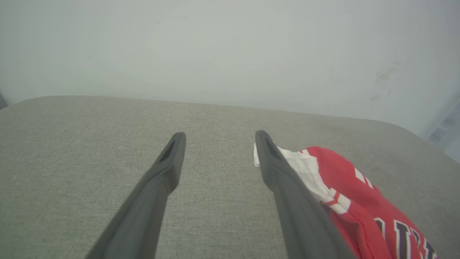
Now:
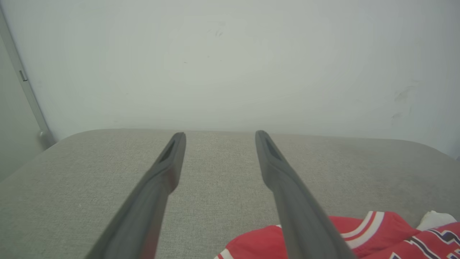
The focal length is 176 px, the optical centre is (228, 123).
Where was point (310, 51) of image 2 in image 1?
[297, 21]
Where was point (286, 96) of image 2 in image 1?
[269, 70]
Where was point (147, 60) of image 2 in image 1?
[112, 17]
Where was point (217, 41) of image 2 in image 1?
out of view
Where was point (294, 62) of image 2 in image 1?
[279, 32]
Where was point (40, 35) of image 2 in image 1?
out of view
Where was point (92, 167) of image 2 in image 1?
[37, 135]
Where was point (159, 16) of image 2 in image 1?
out of view
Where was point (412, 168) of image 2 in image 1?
[387, 146]
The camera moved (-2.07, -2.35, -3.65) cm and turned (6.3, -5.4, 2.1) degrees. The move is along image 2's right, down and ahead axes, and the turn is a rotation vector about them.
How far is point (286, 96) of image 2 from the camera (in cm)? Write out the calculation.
In image 1: (269, 70)
Lens distortion: small
Corrected for the turn = (269, 70) rotated by (-6.3, 5.4, -2.1) degrees = (284, 88)
Shift in y = 88 - 96 = -8 px, too small to triangulate
Depth by eye ~ 65.1 cm
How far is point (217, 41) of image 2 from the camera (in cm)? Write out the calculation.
In image 1: out of view, so can't triangulate
Depth by eye ~ 56.3 cm
